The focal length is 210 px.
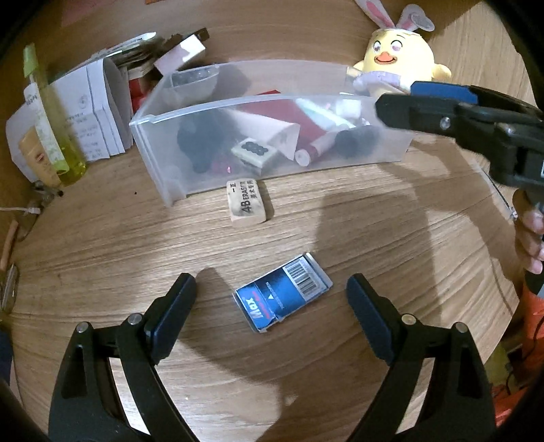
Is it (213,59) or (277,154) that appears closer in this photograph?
(277,154)

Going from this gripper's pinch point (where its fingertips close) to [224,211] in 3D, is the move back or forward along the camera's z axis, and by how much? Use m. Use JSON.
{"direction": "forward", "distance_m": 0.026}

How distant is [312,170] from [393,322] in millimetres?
145

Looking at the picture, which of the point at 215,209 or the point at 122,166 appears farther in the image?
the point at 122,166

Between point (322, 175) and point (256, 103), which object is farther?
point (322, 175)

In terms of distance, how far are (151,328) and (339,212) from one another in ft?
0.476

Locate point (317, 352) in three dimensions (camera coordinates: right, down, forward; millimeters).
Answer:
(25, 72, 95)

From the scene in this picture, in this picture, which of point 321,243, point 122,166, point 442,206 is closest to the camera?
point 321,243

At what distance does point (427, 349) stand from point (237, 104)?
0.501ft

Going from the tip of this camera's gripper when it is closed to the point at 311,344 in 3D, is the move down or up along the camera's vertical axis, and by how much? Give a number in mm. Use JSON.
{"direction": "down", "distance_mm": 34}

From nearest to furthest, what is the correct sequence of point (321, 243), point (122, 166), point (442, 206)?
point (321, 243) → point (442, 206) → point (122, 166)

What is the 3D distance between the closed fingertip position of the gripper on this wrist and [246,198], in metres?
0.057

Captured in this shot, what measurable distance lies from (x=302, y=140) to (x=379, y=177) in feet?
0.305

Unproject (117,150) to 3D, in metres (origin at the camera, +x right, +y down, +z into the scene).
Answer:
(-0.197, -0.089, 0.202)

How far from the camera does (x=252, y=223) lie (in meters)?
0.146

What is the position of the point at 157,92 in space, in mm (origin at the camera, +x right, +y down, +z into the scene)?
(-99, -109, 135)

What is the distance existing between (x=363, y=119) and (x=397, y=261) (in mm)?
114

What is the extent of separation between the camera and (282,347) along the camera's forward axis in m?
0.098

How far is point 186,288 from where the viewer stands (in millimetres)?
97

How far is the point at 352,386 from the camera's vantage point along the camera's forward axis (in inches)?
3.18

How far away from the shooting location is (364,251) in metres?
0.135

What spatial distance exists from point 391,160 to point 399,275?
0.135 m

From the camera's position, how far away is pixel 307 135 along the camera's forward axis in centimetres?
14.7

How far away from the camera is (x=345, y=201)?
0.540ft

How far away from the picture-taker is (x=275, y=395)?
0.080 meters

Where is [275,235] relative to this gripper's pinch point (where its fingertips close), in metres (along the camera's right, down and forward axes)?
(0.003, -0.024, 0.013)

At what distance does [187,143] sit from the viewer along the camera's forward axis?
0.122 m
